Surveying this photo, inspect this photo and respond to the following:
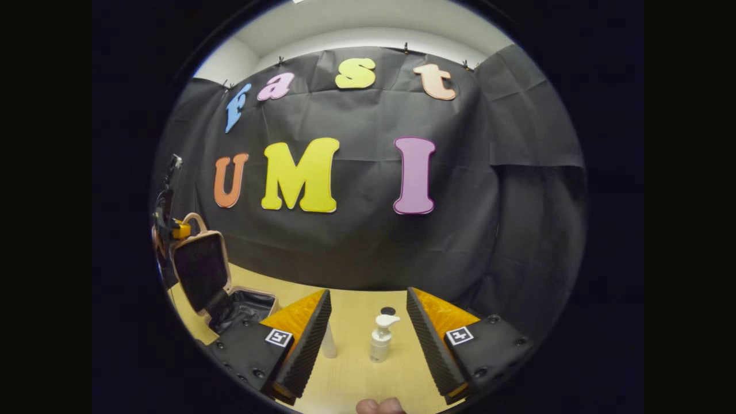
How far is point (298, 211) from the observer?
75.0 cm

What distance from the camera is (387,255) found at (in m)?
0.77

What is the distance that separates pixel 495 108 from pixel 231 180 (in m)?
1.47

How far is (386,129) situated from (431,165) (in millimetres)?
247

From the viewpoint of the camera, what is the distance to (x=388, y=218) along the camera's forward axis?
0.73 metres

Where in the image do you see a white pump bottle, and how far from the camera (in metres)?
(380,338), 0.330 metres

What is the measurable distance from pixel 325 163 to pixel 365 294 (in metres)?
0.64

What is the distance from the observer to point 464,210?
2.492 ft

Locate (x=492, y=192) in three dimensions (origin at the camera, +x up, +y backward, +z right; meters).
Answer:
(0.175, -0.750, 0.615)

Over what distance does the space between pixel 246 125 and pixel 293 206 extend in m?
0.61

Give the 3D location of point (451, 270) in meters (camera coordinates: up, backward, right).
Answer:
(-0.241, -0.786, 0.403)

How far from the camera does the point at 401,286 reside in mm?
800

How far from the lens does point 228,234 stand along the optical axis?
0.82m

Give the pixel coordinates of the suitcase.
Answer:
(221, 287)

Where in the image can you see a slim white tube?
[328,344]

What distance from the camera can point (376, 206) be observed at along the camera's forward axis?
2.343ft

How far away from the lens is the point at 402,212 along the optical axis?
722 mm
